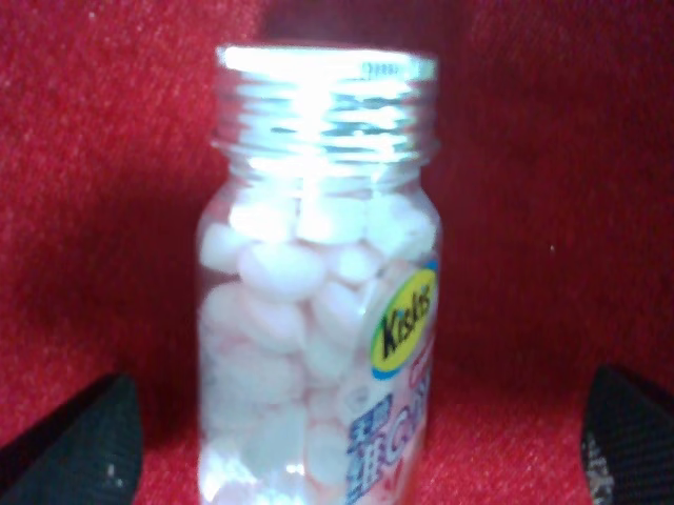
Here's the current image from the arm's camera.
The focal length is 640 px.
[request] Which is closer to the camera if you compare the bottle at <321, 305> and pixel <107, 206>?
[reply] It's the bottle at <321, 305>.
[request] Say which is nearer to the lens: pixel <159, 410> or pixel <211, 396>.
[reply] It looks like pixel <211, 396> is nearer.
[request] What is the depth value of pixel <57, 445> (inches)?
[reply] Maybe 3.4 in.
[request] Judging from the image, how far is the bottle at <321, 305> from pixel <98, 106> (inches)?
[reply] Just about 2.2 in.
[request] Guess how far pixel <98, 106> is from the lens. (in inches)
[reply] Estimated at 4.3 in.
